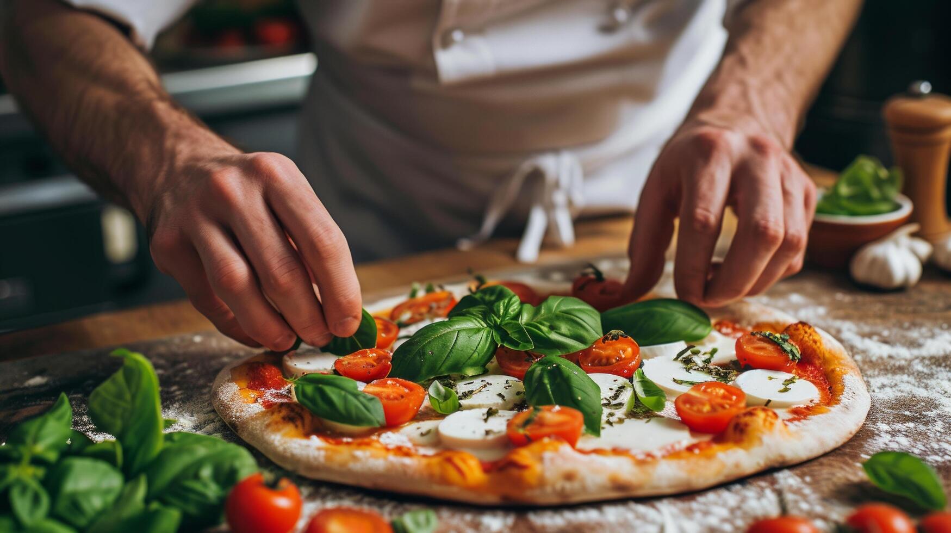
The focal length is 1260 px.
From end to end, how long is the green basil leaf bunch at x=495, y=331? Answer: I'd guess 11 cm.
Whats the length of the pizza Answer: It measures roughly 32 cm.
